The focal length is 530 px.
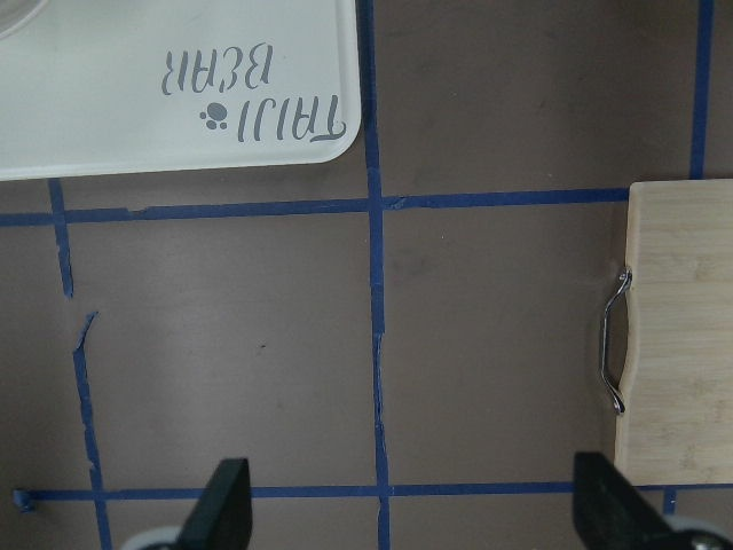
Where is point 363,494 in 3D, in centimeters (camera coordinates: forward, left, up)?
(44.8, 0.8, -18.9)

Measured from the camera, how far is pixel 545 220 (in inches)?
15.77

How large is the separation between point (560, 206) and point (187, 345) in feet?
1.019

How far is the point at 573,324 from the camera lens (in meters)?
0.415

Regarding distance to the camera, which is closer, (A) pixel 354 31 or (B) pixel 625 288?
(A) pixel 354 31

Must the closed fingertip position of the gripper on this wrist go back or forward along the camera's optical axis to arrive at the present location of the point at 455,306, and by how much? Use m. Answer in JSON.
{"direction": "forward", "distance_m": 0.256}

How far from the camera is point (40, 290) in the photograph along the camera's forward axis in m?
0.418

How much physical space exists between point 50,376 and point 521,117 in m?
0.423

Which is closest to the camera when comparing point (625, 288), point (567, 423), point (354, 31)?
point (354, 31)

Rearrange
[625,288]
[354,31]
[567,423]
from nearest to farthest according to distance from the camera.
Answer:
[354,31]
[625,288]
[567,423]

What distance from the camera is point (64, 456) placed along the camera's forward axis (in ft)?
1.459

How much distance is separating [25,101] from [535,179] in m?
0.384

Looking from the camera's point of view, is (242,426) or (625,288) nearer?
(625,288)

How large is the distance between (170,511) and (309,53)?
0.393 meters

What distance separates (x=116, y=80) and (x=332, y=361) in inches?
10.50

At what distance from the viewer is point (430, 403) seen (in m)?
0.431

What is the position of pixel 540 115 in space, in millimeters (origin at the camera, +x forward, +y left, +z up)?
(387, -122, 114)

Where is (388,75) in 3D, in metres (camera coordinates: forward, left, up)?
(0.384, -0.011, 0.143)

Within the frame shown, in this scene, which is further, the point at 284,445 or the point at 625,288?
the point at 284,445

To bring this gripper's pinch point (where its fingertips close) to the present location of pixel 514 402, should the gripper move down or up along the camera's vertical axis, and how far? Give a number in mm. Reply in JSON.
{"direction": "down", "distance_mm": 46}

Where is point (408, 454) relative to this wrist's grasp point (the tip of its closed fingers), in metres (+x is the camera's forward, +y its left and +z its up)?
(0.280, -0.018, -0.092)

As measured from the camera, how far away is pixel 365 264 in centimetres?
41.1

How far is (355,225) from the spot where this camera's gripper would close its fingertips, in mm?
265

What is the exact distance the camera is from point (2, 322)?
42.3cm

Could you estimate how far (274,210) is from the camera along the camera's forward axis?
40.5cm

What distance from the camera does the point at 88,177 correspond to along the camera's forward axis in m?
0.403

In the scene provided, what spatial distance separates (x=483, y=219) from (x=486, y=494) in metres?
0.231
